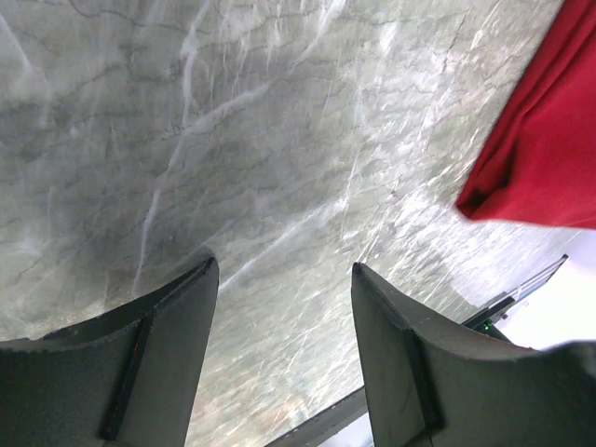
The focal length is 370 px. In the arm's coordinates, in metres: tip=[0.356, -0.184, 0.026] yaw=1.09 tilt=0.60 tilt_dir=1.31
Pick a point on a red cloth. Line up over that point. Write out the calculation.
Red cloth: at (533, 174)
Going straight down, the gripper lands at: (261, 243)
Gap right in the image ≈ 0.189 m
Gap up in the image ≈ -0.022 m (measured parallel to the ground, though from here the point appears above the landing spot)
Image right, in the arm's axes = (cos(yaw), sin(yaw)) = (cos(1.09), sin(1.09)) = (0.462, 0.887)
Image up, in the arm's axes = (-sin(yaw), cos(yaw)) = (-0.887, 0.462)
Move = gap right × image right + gap up × image up = 0.189 × (0.462, 0.887) + (-0.022) × (-0.887, 0.462) = (0.107, 0.157) m
Target = tip + move = (0.356, -0.184) + (0.107, 0.157) = (0.463, -0.027) m
Distance to move = √(0.107² + 0.157²) = 0.190 m
Lined up before moving (within 0.02 m)? 0.190 ≥ 0.02, so no
